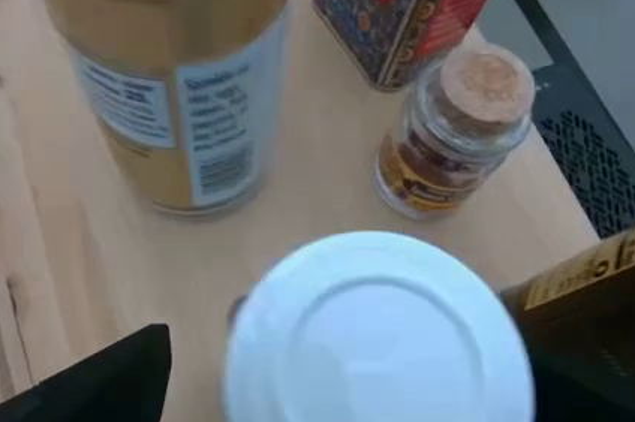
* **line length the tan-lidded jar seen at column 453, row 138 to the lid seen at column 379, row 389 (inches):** 4.4
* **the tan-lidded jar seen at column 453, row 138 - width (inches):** 1.4
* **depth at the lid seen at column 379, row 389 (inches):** 2.6
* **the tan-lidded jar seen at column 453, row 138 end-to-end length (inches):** 2.6
